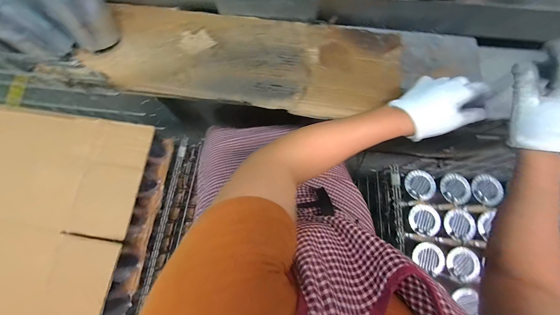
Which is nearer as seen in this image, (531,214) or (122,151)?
(531,214)

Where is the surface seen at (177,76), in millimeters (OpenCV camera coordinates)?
(-206, -164, 486)

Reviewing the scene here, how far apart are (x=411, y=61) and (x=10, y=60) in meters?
0.777

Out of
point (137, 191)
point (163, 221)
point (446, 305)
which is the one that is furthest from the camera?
point (163, 221)

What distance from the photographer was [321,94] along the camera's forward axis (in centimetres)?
47.2

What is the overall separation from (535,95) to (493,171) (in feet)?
1.584

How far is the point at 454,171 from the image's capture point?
0.720 metres

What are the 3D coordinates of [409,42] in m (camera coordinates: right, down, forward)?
(0.268, -0.240, 0.501)

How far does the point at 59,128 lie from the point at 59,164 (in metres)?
0.099

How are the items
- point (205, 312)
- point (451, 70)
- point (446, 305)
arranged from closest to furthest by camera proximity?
point (205, 312) → point (446, 305) → point (451, 70)

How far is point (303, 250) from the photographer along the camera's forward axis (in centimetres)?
24.0

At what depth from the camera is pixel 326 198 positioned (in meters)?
0.461

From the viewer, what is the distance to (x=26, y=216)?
1.948ft

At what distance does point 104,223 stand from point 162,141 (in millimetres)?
280

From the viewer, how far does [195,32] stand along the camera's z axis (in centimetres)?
51.1

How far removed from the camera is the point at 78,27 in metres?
0.449

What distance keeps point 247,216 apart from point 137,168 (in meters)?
0.520

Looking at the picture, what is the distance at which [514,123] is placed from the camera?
1.086ft

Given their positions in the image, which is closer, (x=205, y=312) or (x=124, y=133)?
(x=205, y=312)

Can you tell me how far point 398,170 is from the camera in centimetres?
73.9

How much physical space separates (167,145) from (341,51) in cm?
56.7

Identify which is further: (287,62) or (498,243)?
(287,62)

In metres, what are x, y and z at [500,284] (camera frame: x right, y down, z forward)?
(0.318, 0.183, 0.348)
